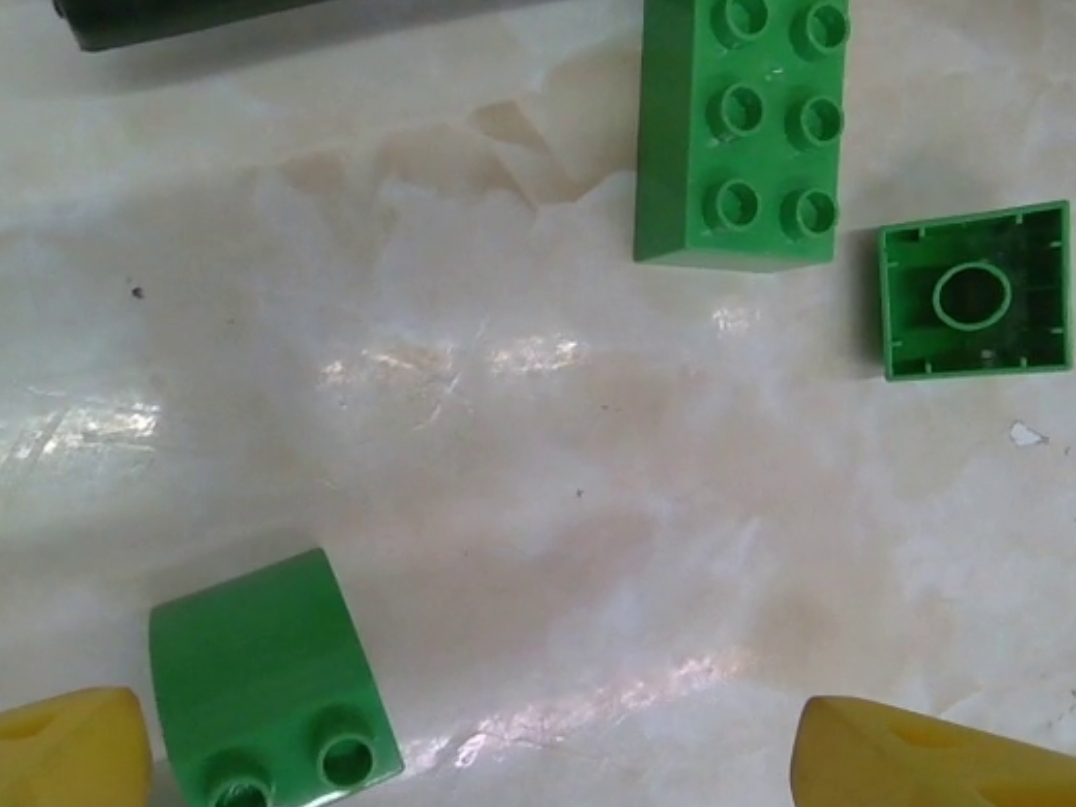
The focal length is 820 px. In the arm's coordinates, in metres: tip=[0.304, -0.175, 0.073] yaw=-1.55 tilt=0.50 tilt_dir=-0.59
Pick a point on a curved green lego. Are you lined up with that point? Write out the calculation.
Curved green lego: at (267, 690)
Going straight down, the gripper lands at: (372, 606)
Gap right in the picture ≈ -0.021 m
Gap up in the picture ≈ -0.004 m
Picture right, in the arm's axes = (cos(yaw), sin(yaw)) = (cos(-1.55), sin(-1.55)) = (0.021, -1.000)
Picture up, in the arm's axes = (-sin(yaw), cos(yaw)) = (1.000, 0.021)
Move = gap right * picture right + gap up * picture up = -0.021 * (0.021, -1.000) + (-0.004) * (1.000, 0.021) = (-0.004, 0.021) m
Target = tip + move = (0.304, -0.175) + (-0.004, 0.021) = (0.300, -0.154) m
Length of the move = sqrt((-0.004)^2 + 0.021^2) = 0.021 m
Lined up (within 0.02 m)? 0.021 >= 0.02, so no
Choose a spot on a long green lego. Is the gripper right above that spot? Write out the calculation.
Long green lego: at (745, 90)
Going straight down, the gripper lands at: (372, 606)
Gap right in the picture ≈ 0.059 m
Gap up in the picture ≈ 0.092 m
Picture right, in the arm's axes = (cos(yaw), sin(yaw)) = (cos(-1.55), sin(-1.55)) = (0.021, -1.000)
Picture up, in the arm's axes = (-sin(yaw), cos(yaw)) = (1.000, 0.021)
Move = gap right * picture right + gap up * picture up = 0.059 * (0.021, -1.000) + 0.092 * (1.000, 0.021) = (0.093, -0.057) m
Target = tip + move = (0.304, -0.175) + (0.093, -0.057) = (0.397, -0.232) m
Length of the move = sqrt(0.093^2 + (-0.057)^2) = 0.109 m
Lined up (within 0.02 m)? 0.109 >= 0.02, so no
